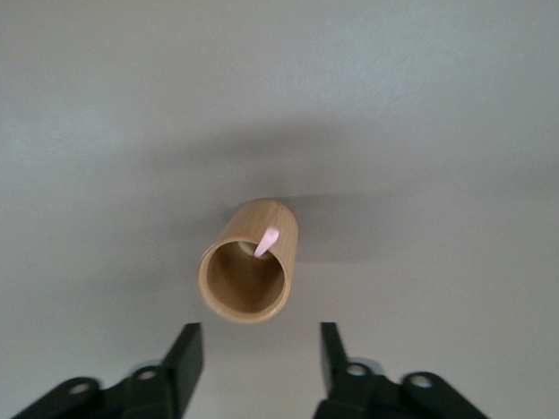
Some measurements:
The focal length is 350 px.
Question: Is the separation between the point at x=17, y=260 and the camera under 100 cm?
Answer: Yes

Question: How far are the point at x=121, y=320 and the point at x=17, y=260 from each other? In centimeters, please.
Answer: 15.8 cm

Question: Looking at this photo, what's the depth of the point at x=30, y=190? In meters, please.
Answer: I'd estimate 0.429 m.

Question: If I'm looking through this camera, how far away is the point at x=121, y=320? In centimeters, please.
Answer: Depth: 47.5 cm.

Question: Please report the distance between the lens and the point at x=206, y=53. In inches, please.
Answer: Looks like 14.2 in.

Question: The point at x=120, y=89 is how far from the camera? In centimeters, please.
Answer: Close to 38.2 cm.

